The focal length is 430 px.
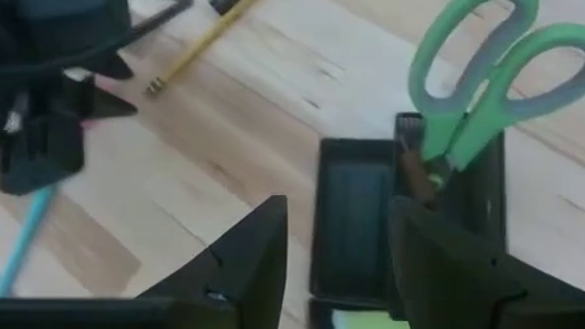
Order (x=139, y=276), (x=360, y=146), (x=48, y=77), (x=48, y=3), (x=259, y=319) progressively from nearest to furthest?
(x=259, y=319) → (x=48, y=3) → (x=48, y=77) → (x=360, y=146) → (x=139, y=276)

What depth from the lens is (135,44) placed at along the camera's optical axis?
0.387 metres

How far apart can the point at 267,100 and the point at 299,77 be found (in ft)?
0.104

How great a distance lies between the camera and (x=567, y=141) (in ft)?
0.967

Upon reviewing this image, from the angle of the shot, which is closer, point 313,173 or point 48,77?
point 48,77

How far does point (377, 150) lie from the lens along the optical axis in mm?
317

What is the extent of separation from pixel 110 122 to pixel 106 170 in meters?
0.042

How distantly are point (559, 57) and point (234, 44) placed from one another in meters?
0.252

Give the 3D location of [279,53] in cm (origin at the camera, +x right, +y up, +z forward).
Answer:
(-1.1, 9.2, 35.4)

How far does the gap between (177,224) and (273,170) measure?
0.090 meters

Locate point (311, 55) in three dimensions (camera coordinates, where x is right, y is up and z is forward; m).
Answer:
(0.015, 0.090, 0.347)

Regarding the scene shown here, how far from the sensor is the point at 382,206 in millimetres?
309

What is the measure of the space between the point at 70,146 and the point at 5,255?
205 millimetres

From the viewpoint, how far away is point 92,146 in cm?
38.0

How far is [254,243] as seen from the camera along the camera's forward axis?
0.257 ft

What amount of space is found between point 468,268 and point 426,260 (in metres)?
0.014

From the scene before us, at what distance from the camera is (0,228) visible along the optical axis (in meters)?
0.388

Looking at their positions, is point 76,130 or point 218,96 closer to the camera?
point 76,130

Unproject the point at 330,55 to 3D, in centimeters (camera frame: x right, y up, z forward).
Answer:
(3.1, 8.9, 34.4)

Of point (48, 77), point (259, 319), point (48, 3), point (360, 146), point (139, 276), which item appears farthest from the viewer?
point (139, 276)

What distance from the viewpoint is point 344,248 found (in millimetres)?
310

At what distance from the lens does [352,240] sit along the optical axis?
0.310 meters

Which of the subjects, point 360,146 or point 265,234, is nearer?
point 265,234
